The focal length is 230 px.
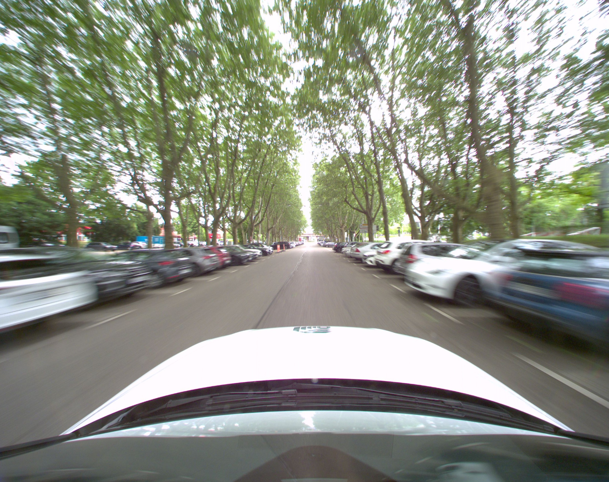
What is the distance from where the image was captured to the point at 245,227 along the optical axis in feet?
216

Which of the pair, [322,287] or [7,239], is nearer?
[322,287]

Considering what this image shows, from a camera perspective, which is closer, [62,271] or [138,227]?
[62,271]

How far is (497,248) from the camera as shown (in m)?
5.52

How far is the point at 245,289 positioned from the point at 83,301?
11.8 feet

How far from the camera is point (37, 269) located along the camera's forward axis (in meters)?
3.86

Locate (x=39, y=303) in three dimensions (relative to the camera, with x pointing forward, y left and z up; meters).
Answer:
(3.72, 4.41, -1.03)

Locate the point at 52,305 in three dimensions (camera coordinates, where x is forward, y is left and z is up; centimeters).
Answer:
(390, 438, -111)

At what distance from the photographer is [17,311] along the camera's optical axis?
3.44m

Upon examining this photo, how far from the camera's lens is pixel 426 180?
12760 mm

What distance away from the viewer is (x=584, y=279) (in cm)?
311

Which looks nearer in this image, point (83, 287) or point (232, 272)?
point (83, 287)

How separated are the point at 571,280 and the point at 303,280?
22.4 ft

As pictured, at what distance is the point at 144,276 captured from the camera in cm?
656

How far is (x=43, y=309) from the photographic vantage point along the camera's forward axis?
3.75 metres

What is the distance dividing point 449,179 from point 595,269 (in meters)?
9.03

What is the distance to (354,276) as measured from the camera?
31.1 ft

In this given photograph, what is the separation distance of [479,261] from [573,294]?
232cm

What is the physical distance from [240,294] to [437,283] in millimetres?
5184

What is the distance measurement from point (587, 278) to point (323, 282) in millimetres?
6147

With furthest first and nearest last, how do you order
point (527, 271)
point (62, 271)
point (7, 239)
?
point (7, 239)
point (62, 271)
point (527, 271)

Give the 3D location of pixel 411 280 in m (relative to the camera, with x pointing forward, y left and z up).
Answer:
(6.59, -2.98, -1.18)

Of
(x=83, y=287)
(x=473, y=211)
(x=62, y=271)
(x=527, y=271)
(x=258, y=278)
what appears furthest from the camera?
(x=473, y=211)
